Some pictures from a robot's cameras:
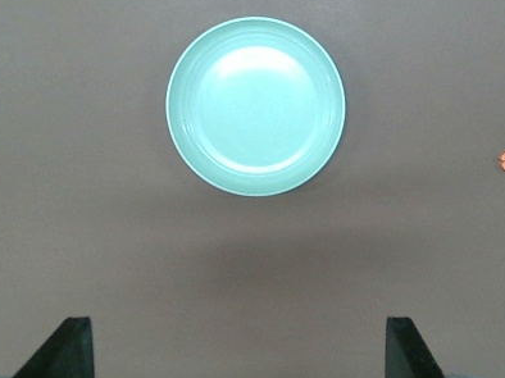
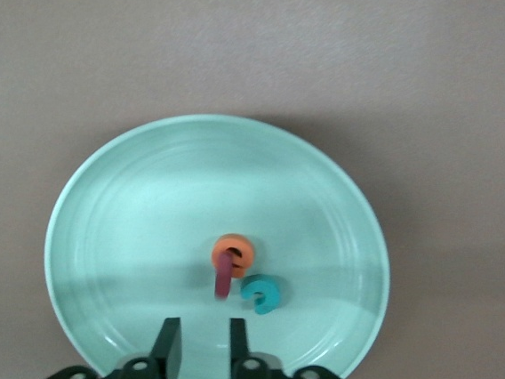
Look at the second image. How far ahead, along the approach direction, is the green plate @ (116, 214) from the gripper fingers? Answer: It's 4.7 centimeters.
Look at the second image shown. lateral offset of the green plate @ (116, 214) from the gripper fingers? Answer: I'd say 5.5 centimeters left.
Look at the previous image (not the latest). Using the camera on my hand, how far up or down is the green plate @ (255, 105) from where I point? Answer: Just 6.6 centimeters up.
